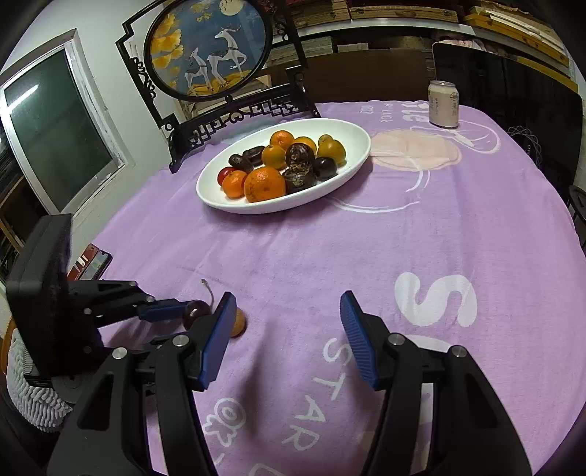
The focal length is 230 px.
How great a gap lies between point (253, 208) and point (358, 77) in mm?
1060

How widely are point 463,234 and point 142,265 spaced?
15.14 inches

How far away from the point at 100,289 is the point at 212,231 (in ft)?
0.51

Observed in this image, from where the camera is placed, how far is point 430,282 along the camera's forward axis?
151 mm

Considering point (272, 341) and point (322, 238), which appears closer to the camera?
point (272, 341)

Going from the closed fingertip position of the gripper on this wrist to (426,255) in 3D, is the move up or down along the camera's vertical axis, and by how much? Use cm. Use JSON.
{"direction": "up", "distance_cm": 2.3}

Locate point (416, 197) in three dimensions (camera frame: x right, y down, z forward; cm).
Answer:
(13.8, -4.6, 21.6)

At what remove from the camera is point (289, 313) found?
17.0 centimetres

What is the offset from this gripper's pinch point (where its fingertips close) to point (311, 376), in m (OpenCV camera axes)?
(0.013, 0.057, 0.003)

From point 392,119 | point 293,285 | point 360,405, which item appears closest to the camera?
point 360,405

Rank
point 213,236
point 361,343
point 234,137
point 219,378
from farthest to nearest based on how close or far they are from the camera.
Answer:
1. point 234,137
2. point 213,236
3. point 219,378
4. point 361,343

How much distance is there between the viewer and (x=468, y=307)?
123 millimetres

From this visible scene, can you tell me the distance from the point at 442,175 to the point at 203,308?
301mm

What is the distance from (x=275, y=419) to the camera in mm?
114

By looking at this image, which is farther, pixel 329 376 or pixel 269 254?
pixel 269 254

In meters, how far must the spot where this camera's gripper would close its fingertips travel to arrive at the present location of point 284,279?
0.06

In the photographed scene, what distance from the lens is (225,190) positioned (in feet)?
0.94

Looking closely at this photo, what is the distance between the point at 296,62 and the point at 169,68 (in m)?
0.83

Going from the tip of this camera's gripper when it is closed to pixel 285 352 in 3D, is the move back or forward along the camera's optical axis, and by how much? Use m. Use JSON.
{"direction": "forward", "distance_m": 0.019}

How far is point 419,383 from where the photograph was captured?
5.1 cm

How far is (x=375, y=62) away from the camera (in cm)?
76.7

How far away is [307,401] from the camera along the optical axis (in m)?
0.12

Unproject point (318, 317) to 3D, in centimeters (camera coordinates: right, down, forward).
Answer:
(2.2, 5.9, 16.2)

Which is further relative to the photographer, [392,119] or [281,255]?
[392,119]

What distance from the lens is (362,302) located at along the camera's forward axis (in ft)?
0.52

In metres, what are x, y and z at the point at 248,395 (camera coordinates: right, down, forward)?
(-0.030, 0.112, 0.130)

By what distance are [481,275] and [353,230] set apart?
12.9 cm
